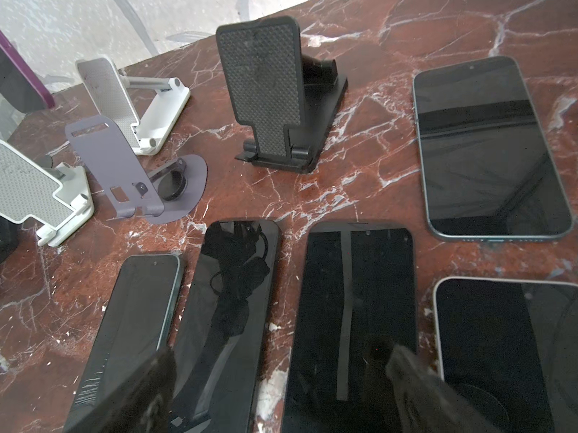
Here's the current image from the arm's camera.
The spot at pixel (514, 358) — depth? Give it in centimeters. 12cm from the camera.
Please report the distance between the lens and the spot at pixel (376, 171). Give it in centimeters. About 20cm.
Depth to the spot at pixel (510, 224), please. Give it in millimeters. Estimated at 152mm.
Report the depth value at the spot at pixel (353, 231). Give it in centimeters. About 17cm from the camera.
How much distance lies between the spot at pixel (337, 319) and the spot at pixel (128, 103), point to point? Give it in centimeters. I'd say 29cm.
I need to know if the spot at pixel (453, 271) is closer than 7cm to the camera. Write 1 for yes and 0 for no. 0
